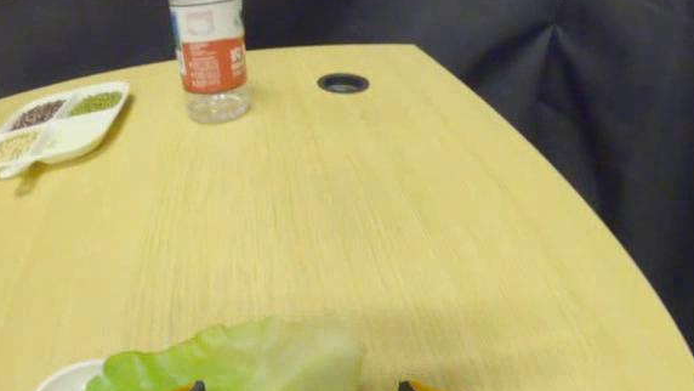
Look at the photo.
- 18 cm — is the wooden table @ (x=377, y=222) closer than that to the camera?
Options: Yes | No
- No
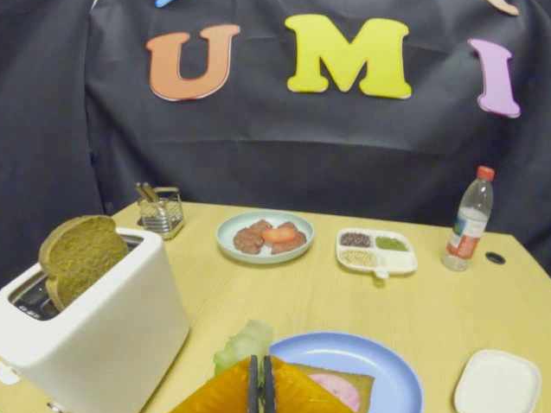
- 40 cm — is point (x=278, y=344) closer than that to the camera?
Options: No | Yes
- Yes
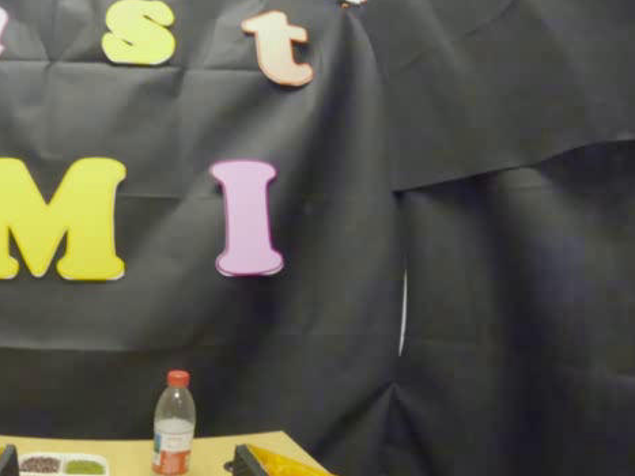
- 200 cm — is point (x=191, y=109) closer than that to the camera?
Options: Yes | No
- Yes
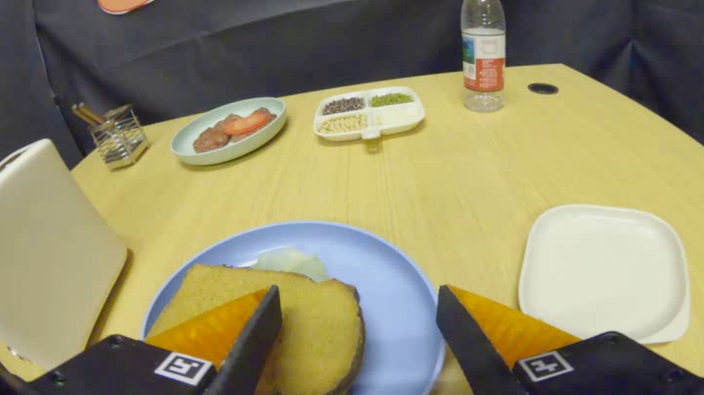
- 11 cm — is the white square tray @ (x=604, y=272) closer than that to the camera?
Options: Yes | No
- No
